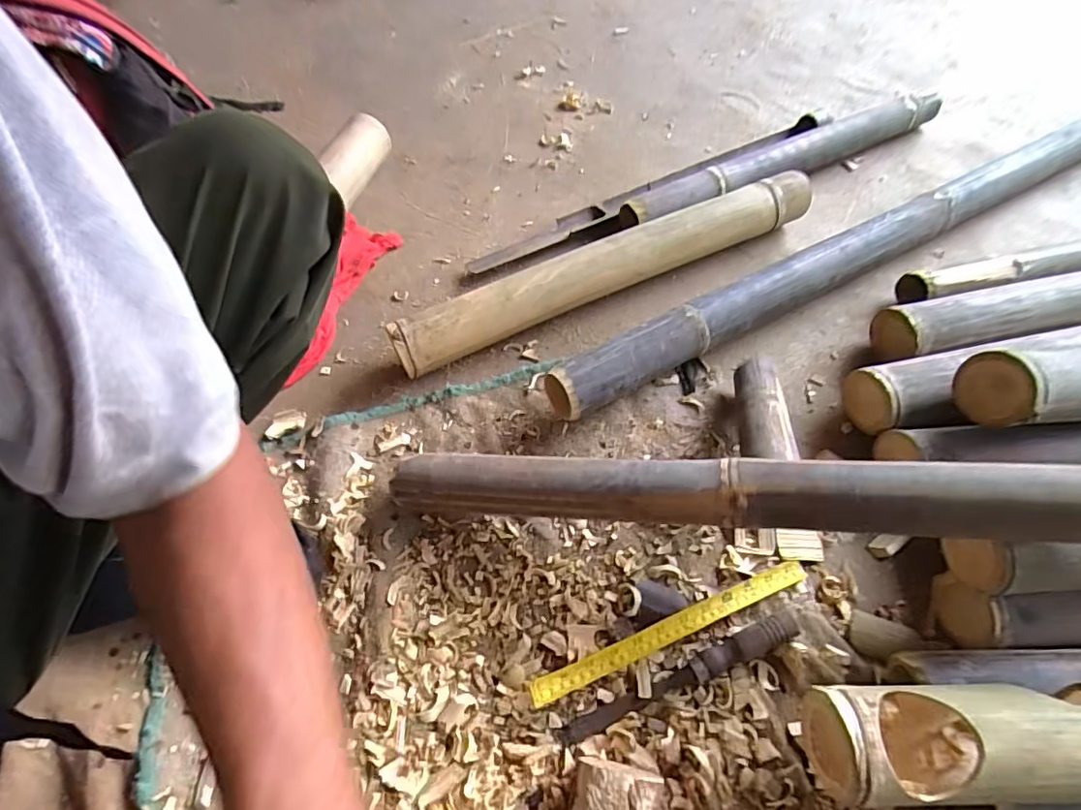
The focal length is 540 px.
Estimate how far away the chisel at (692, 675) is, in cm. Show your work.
Edge pixels: (555, 734), (796, 621)
Real span ≈ 23.9 cm
Span in pixels = √((796 - 555)² + (734 - 621)²) = 266 px
Distance from the camera = focal length × real span / span in pixels = 540 × 23.9 / 266 = 48.5 cm
